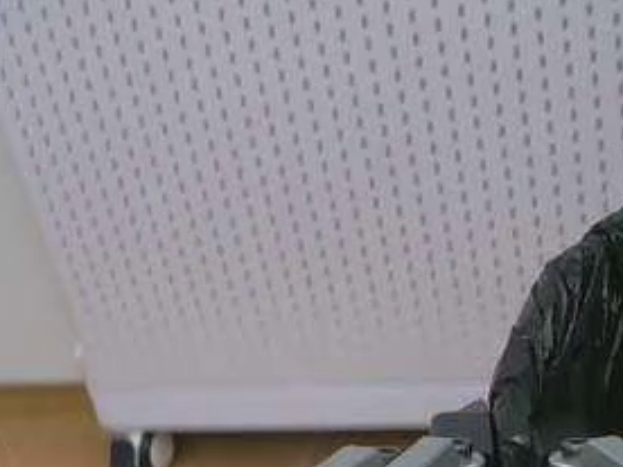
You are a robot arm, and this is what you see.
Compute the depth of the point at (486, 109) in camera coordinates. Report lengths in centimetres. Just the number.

60.6

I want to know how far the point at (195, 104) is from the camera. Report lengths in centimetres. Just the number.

67.6

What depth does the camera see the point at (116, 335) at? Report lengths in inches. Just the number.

31.4

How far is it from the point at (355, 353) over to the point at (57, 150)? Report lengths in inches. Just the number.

11.2

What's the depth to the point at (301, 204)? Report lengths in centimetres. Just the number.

68.5

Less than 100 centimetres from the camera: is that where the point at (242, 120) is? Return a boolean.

true

